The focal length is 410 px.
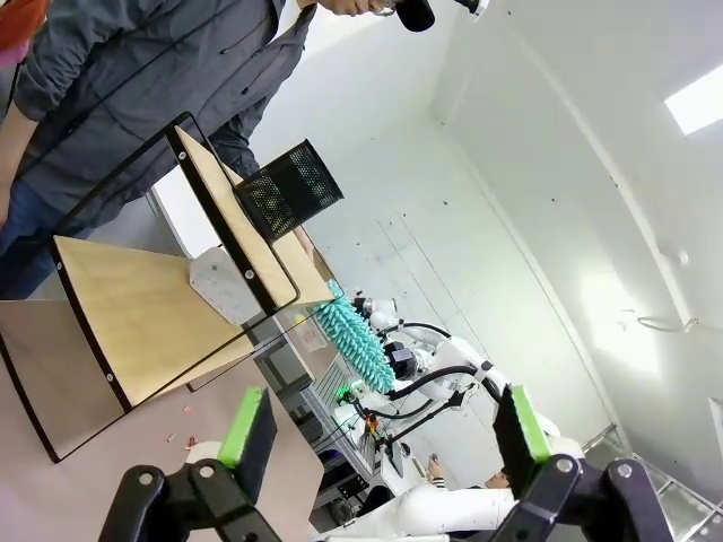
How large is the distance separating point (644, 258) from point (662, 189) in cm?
53.1

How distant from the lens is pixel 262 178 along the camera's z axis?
413 mm

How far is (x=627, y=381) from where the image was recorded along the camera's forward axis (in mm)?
2861

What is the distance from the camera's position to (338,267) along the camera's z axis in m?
3.618

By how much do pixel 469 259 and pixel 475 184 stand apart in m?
0.676

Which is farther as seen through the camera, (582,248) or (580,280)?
(580,280)

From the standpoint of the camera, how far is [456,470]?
11.682ft

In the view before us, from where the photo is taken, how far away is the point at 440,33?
88.74 inches

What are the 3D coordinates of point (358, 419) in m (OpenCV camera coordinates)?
(-0.021, 0.757, 2.093)

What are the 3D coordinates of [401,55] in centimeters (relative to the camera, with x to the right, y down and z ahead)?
(24.9, -141.6, 234.6)

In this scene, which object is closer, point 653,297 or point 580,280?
point 653,297

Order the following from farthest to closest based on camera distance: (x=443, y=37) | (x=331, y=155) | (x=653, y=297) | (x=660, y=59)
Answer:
(x=331, y=155) → (x=443, y=37) → (x=653, y=297) → (x=660, y=59)

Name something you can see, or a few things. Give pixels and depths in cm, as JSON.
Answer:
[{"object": "shelf", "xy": [136, 316], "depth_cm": 42.9}]

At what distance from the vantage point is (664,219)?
1648 mm

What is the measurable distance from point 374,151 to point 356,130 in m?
0.456

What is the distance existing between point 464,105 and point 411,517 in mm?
2909

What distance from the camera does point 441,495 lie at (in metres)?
0.879

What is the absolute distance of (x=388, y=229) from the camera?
11.731 feet
